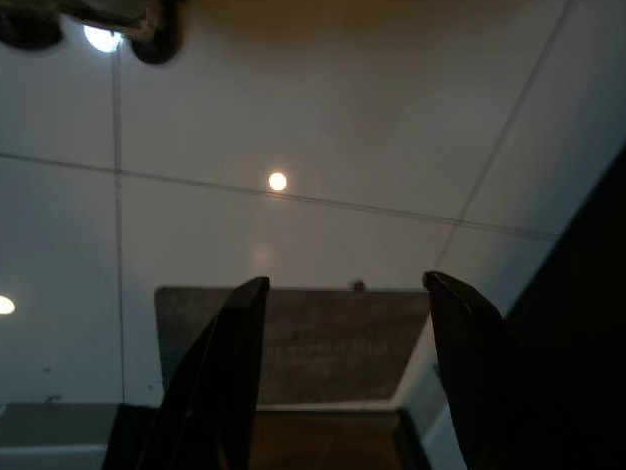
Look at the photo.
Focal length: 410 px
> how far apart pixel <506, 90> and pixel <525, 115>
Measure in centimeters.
6.1 cm
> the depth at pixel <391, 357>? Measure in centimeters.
87.8 cm
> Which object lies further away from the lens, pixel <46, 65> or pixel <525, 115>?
pixel <525, 115>
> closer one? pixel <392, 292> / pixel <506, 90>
pixel <506, 90>
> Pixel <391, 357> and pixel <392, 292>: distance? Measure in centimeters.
18.8 cm
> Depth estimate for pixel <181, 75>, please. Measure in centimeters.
51.1 cm
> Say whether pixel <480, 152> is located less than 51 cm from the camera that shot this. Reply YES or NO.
NO
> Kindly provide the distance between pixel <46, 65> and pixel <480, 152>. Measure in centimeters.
61.9 cm
